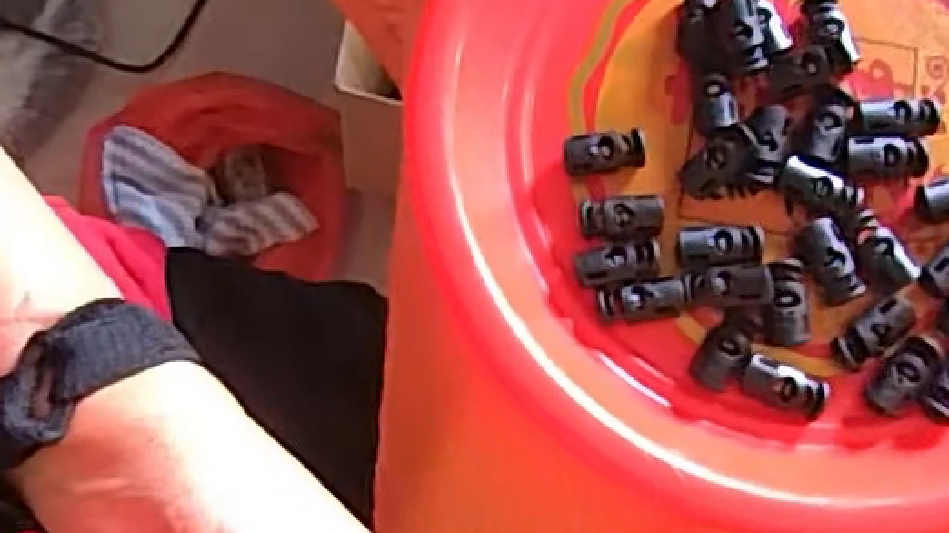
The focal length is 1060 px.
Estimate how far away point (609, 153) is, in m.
0.35
